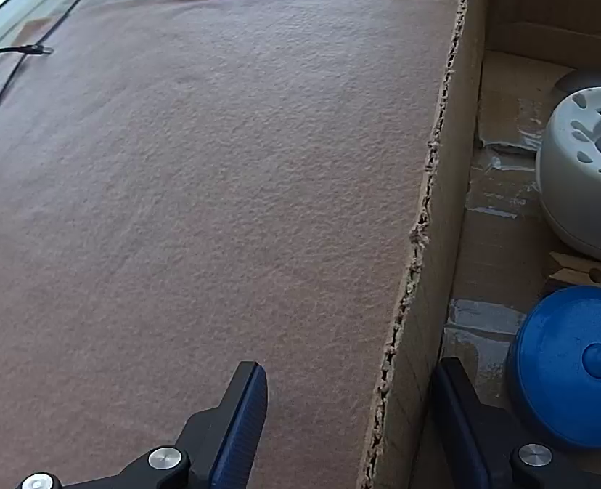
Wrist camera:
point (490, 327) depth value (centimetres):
13
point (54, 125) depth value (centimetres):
24
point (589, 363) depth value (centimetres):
10
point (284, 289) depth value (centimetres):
15
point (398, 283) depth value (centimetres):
15
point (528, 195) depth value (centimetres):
15
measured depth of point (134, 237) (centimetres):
18
